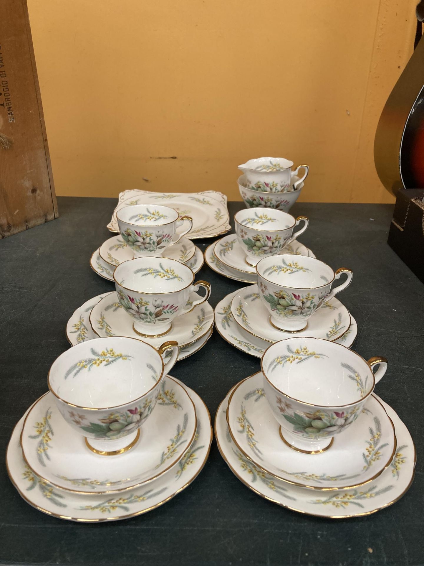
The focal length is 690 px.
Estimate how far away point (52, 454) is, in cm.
45.8
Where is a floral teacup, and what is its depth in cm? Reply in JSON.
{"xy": [109, 388], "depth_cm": 49.7}
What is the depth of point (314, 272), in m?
0.647
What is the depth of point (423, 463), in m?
0.475
